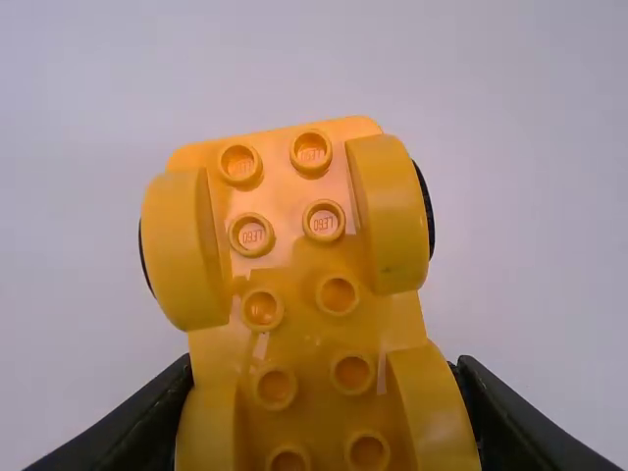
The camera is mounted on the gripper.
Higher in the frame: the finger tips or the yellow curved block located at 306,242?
The yellow curved block located at 306,242.

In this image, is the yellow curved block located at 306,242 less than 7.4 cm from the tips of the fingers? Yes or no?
Yes.

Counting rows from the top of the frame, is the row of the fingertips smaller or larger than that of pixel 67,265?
Larger.

